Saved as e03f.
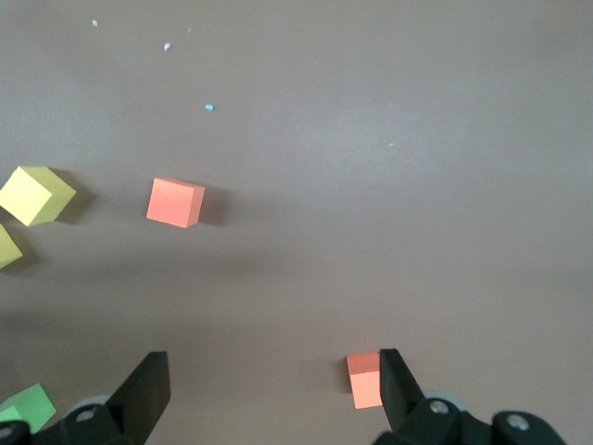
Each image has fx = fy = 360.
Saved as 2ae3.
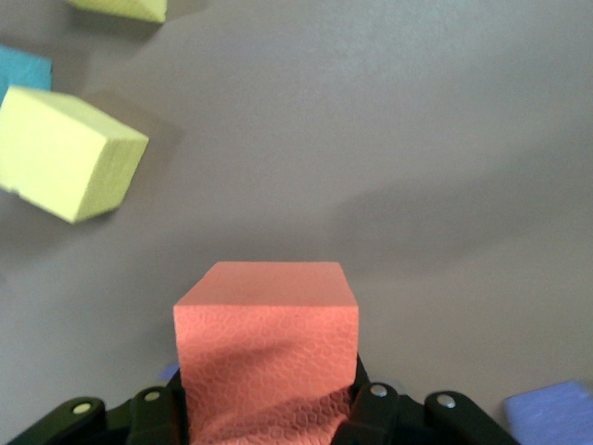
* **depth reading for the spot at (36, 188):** 9 in
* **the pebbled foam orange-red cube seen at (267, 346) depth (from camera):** 4 in
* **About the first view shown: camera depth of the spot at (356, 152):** 22 in
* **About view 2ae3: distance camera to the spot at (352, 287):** 12 in
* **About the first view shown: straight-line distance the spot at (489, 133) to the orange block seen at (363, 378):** 17 in
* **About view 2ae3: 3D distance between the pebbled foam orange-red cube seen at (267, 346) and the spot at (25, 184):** 8 in
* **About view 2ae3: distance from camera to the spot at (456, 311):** 12 in
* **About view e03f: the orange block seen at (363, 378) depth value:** 22 in
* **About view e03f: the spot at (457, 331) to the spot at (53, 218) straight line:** 27 in
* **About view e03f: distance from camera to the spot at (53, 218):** 22 in
